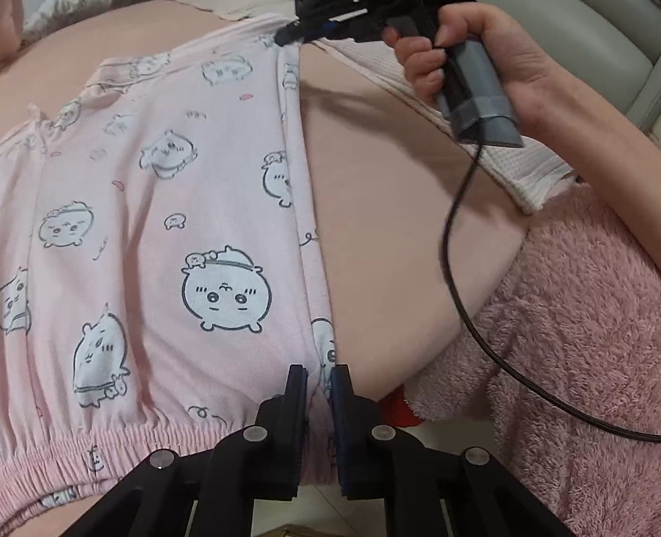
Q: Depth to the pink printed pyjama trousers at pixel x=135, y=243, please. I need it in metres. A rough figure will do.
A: Maybe 0.14 metres.
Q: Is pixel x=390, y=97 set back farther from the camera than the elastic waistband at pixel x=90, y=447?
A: Yes
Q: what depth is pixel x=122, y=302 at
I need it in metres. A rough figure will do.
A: It's 0.11 metres away.
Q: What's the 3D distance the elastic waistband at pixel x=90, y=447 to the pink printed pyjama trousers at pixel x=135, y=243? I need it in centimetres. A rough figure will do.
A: Around 10 centimetres.
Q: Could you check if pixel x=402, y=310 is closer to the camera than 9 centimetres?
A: No
